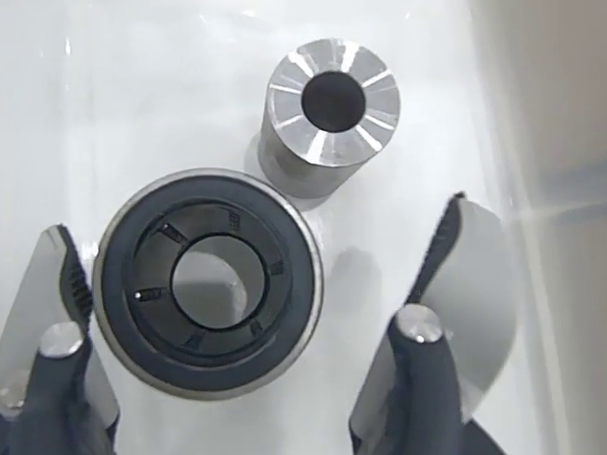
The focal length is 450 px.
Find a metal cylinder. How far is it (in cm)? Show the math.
Position in the image: (331, 108)
Opposite edges: (264, 110), (395, 129)
Span in pixels = √((395 − 264)² + (129 − 110)²) = 132 px
Real span ≈ 3.7 cm
Depth = focal length × real span / span in pixels = 450 × 3.7 / 132 = 12.6 cm
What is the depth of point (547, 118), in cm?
15.2
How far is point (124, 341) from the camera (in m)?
0.10
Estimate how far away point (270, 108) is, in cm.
12.4
